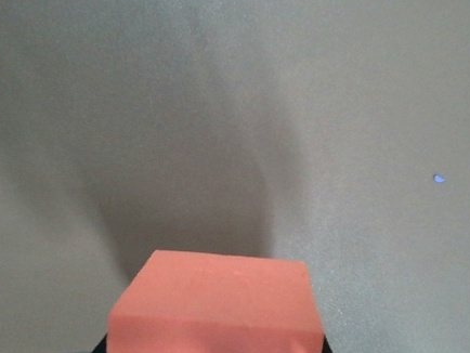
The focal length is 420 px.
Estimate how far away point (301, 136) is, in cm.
20.2
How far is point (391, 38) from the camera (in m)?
0.195
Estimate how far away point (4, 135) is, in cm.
20.0
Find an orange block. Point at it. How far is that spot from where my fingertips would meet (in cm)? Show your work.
Where the fingertips would meet: pixel (219, 345), depth ≈ 16.4 cm
Orange block: pixel (214, 336), depth ≈ 11.6 cm
Ahead = object depth − fingertip depth = 11.6 − 16.4 = -4.8 cm
Right of the fingertips ≈ 0.2 cm
Down from the fingertips ≈ -2.1 cm
Straight-line distance = √(ahead² + right² + down²) = √((-4.8)² + 0.2² + (-2.1)²) = 5.2 cm
